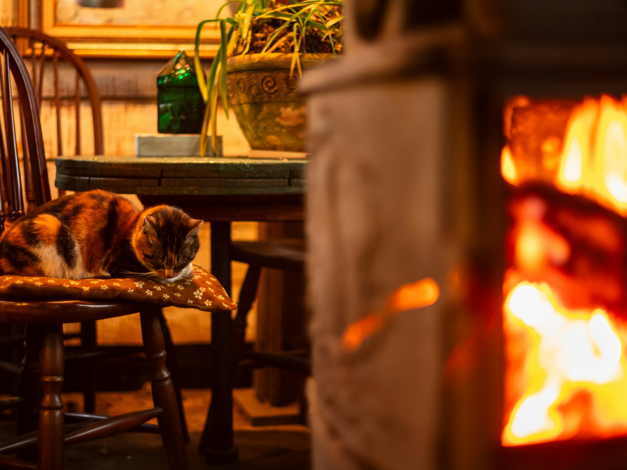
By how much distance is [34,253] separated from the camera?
4.24ft

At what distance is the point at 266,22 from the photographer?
5.18ft

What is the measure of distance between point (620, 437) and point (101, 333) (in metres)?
2.04

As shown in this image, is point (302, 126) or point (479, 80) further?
point (302, 126)

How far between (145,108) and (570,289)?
196 centimetres

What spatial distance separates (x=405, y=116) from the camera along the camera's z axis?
0.59 metres

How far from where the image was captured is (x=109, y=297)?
1220 mm

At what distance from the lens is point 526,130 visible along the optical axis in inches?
30.6

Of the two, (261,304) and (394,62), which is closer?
(394,62)

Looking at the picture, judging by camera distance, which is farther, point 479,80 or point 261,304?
point 261,304

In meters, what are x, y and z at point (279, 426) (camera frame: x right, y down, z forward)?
(-0.11, 0.61, 2.15)

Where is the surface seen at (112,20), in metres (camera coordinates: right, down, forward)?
(-0.69, -0.74, 2.29)

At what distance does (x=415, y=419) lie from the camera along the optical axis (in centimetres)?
61

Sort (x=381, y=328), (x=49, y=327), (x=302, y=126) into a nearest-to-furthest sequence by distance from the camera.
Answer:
1. (x=381, y=328)
2. (x=49, y=327)
3. (x=302, y=126)

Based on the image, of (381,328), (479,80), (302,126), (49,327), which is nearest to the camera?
(479,80)

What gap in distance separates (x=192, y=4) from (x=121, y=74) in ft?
1.14

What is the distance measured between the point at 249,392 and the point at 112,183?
4.18 ft

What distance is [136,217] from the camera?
1.47 m

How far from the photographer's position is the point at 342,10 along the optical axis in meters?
1.62

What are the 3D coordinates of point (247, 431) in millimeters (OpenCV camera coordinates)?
(-205, 605, 2094)

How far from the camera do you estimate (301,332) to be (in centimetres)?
220

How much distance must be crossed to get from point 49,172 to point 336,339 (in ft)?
6.27

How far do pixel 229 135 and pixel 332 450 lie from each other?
181 cm
